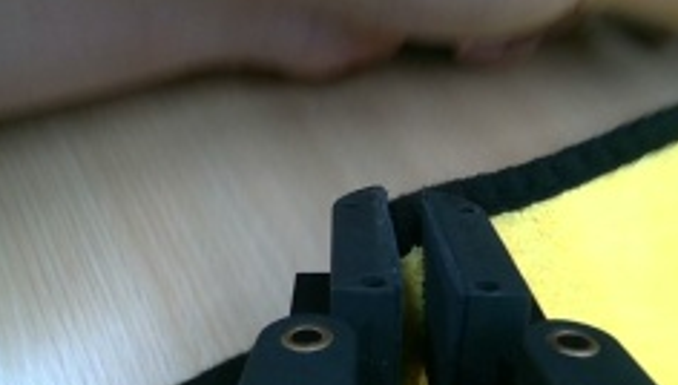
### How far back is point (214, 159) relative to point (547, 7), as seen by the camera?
2.5 cm.

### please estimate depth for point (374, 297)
Roughly 7.8 cm from the viewpoint.

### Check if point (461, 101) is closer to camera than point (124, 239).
No.

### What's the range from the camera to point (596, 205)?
The depth is 15.4 cm.

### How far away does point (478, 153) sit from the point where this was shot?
Its depth is about 16.4 cm.

